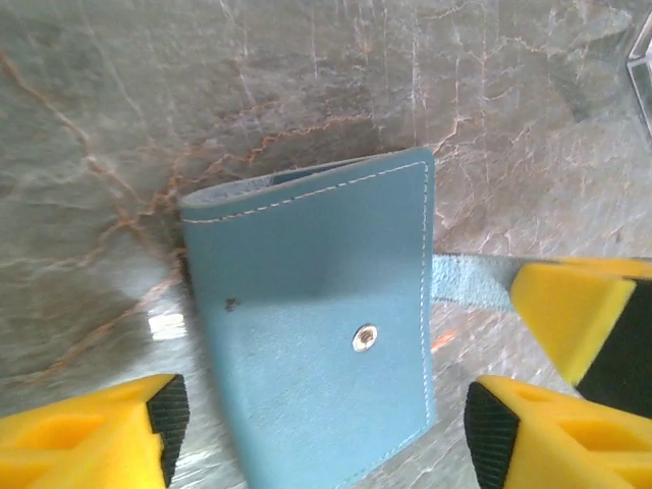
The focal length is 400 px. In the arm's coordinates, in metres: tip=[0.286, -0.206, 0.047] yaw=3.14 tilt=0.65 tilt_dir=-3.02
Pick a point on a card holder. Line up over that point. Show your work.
Card holder: at (311, 260)
Spot straight below the gripper: (289, 359)
Gap right in the image: about 0.008 m
Gap up in the image: about 0.027 m
Image right, in the arm's axes = (cos(yaw), sin(yaw)) = (cos(3.14), sin(3.14)) = (-1.000, 0.002)
Image up, in the arm's axes = (-sin(yaw), cos(yaw)) = (-0.002, -1.000)
Move = gap right * image right + gap up * image up = 0.008 * (-1.000, 0.002) + 0.027 * (-0.002, -1.000) = (-0.008, -0.027) m
Target = tip + move = (0.286, -0.206) + (-0.008, -0.027) = (0.278, -0.233) m
Distance to move = sqrt((-0.008)^2 + (-0.027)^2) = 0.028 m
Lined up before the move (within 0.02 m)? 0.028 >= 0.02, so no
